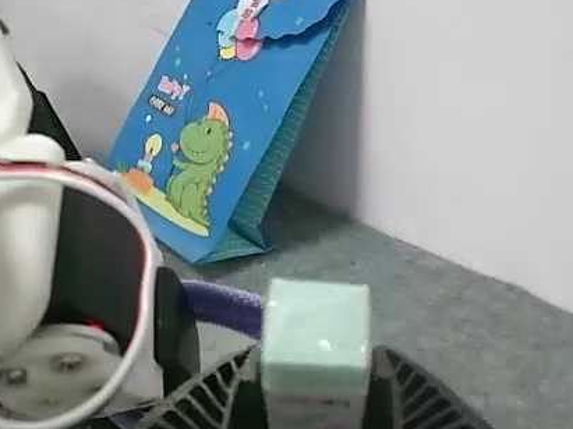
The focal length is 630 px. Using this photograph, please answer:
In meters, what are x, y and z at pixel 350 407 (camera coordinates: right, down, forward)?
(0.012, 0.035, 0.112)

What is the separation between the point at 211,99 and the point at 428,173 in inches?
8.63

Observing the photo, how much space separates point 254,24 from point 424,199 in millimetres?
224

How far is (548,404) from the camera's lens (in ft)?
1.20

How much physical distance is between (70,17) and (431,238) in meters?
0.67

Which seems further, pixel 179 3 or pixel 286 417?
pixel 179 3

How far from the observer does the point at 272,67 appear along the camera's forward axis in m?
0.56

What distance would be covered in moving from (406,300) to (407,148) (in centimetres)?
14.1

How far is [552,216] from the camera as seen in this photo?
449mm

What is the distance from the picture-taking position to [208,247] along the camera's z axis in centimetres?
53.7

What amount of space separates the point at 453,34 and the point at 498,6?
0.04m

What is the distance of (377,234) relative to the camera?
21.48 inches

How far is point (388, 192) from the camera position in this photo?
1.855 ft

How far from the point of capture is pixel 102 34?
896 mm

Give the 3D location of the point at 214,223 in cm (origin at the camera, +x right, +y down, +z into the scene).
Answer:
(-6.3, 0.8, 55.6)

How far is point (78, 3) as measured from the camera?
3.007ft

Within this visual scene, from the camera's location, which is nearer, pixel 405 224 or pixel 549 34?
pixel 549 34

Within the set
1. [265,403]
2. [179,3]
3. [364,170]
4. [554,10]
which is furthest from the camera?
[179,3]

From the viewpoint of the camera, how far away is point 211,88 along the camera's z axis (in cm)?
60.8

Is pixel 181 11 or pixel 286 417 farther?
pixel 181 11

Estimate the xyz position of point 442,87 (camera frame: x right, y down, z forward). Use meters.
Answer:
(0.122, -0.100, 0.489)

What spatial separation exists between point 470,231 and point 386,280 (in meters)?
0.09

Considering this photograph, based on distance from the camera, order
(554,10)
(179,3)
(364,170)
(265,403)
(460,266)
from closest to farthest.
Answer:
1. (265,403)
2. (554,10)
3. (460,266)
4. (364,170)
5. (179,3)
